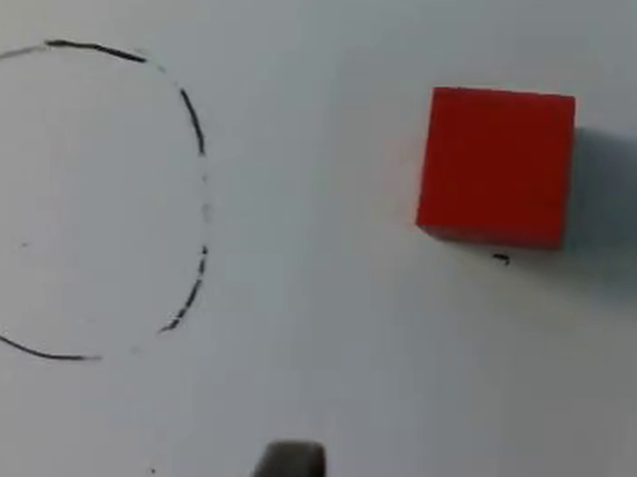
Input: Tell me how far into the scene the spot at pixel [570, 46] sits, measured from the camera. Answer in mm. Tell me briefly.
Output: About 421 millimeters.
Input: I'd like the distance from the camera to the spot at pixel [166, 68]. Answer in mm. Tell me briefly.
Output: Depth: 460 millimeters.
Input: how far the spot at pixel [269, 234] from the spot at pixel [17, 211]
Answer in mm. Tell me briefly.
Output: 110 millimeters
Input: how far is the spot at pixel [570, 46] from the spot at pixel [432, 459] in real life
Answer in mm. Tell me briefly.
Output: Straight line: 166 millimeters.
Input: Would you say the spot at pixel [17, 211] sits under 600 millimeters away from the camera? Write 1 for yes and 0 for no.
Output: 1
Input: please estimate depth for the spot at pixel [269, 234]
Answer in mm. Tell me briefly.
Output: 439 millimeters or so.
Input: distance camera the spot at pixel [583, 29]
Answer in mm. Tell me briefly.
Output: Estimated at 421 millimeters.
